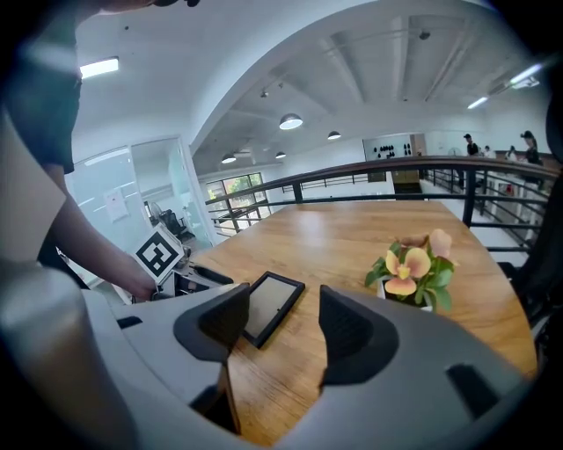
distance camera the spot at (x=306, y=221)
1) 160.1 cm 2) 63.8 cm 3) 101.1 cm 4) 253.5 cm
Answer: 2
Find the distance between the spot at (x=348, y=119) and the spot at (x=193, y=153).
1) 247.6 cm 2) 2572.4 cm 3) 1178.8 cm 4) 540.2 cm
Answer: 4
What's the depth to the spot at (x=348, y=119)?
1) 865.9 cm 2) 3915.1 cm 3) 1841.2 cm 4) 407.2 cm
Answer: 4
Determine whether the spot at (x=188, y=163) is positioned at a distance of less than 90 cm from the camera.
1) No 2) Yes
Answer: 1
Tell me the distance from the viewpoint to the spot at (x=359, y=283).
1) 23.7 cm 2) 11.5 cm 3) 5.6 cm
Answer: 1
